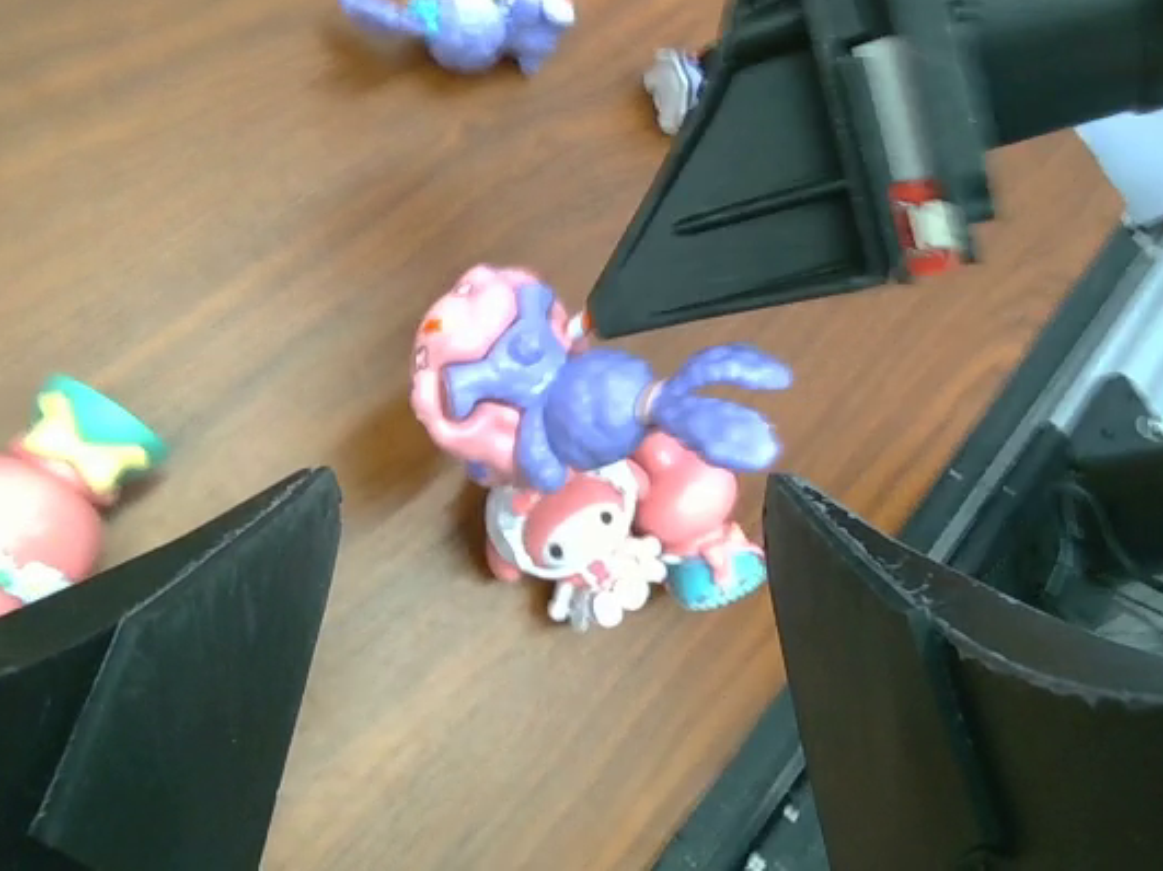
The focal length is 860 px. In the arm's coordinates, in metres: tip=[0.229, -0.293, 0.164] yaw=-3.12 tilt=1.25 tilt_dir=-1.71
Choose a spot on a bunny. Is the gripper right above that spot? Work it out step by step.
Bunny: at (596, 392)
Spot straight below the gripper: (367, 581)
Offset right in the image ≈ 0.033 m
Offset up in the image ≈ 0.037 m
Image right, in the arm's axes = (cos(yaw), sin(yaw)) = (cos(-3.12), sin(-3.12)) = (-1.000, -0.022)
Image up, in the arm's axes = (-sin(yaw), cos(yaw)) = (0.022, -1.000)
Move = offset right × image right + offset up × image up = 0.033 × (-1.000, -0.022) + 0.037 × (0.022, -1.000) = (-0.032, -0.038) m
Goal = tip + move = (0.229, -0.293) + (-0.032, -0.038) = (0.197, -0.331) m
Length of the move = √((-0.032)² + (-0.038)²) = 0.050 m
Lined up (within 0.02 m)? 0.050 ≥ 0.02, so no
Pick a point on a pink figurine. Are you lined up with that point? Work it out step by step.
Pink figurine: at (605, 524)
Spot straight below the gripper: (367, 581)
Offset right in the image ≈ 0.067 m
Offset up in the image ≈ 0.018 m
Image right, in the arm's axes = (cos(yaw), sin(yaw)) = (cos(-3.12), sin(-3.12)) = (-1.000, -0.022)
Image up, in the arm's axes = (-sin(yaw), cos(yaw)) = (0.022, -1.000)
Move = offset right × image right + offset up × image up = 0.067 × (-1.000, -0.022) + 0.018 × (0.022, -1.000) = (-0.067, -0.019) m
Goal = tip + move = (0.229, -0.293) + (-0.067, -0.019) = (0.162, -0.312) m
Length of the move = √((-0.067)² + (-0.019)²) = 0.070 m
Lined up (within 0.02 m)? 0.070 ≥ 0.02, so no
